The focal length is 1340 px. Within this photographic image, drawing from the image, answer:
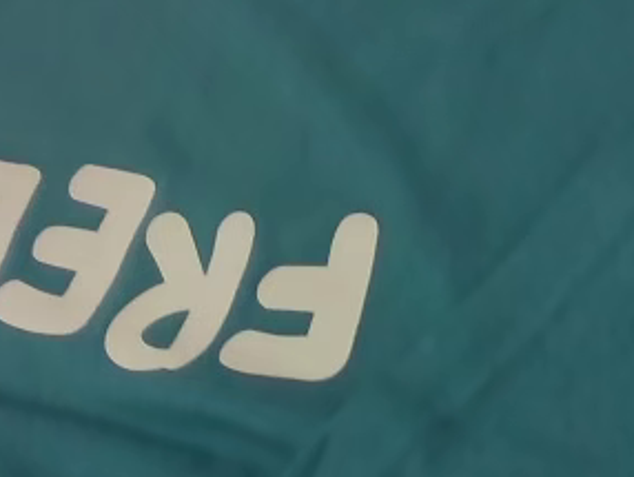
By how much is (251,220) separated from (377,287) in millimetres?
46

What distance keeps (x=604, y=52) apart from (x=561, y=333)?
0.261 ft

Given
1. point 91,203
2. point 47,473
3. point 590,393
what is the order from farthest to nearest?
point 91,203, point 47,473, point 590,393

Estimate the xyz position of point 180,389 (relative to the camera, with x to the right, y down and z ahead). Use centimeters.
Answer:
(-3.4, 3.8, 33.9)

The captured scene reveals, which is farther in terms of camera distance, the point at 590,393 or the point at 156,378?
the point at 156,378

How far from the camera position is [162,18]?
0.416 m

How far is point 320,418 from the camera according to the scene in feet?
1.041

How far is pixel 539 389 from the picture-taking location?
0.296 metres

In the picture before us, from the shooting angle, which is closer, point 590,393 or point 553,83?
point 590,393

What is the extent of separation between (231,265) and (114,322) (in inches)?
1.39

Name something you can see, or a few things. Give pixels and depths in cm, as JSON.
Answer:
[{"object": "shirt", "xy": [448, 76], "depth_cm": 35.7}]

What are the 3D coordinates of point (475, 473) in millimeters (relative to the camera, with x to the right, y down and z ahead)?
(35, 52, 292)

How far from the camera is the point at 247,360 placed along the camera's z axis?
13.20 inches

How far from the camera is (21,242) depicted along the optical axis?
392 millimetres

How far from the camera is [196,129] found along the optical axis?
0.386 m

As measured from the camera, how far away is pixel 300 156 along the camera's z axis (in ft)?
1.195

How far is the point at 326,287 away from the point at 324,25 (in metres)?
0.087

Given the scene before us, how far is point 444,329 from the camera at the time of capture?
1.037ft
